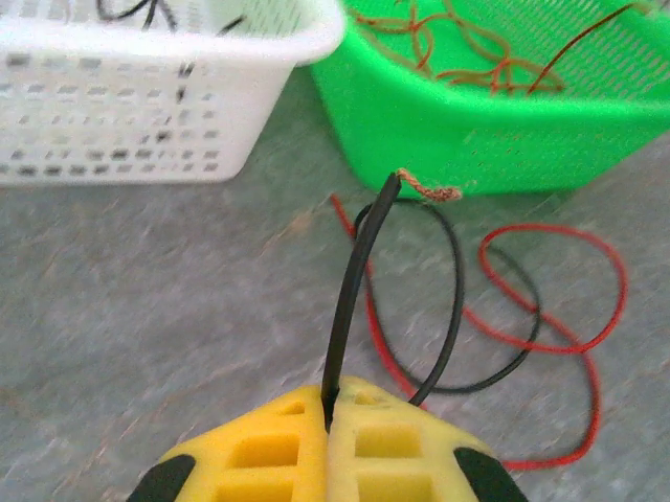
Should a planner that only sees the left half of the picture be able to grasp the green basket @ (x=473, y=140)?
No
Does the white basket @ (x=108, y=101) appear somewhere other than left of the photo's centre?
No
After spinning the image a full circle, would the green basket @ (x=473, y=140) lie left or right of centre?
Right
